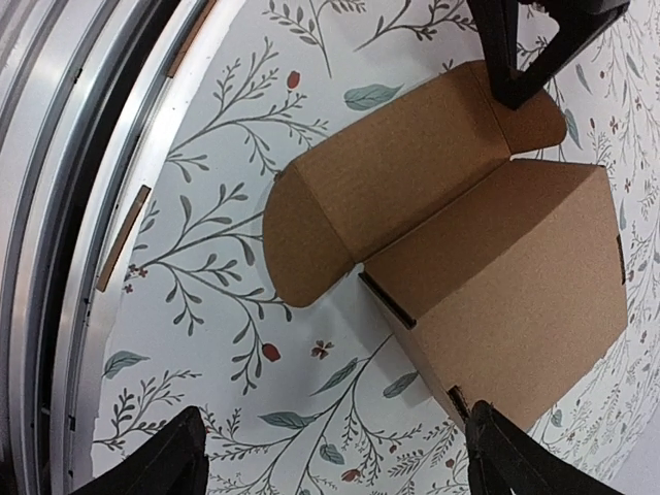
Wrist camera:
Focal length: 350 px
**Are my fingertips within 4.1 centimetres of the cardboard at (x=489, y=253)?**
No.

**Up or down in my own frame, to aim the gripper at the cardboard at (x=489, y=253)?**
Up.

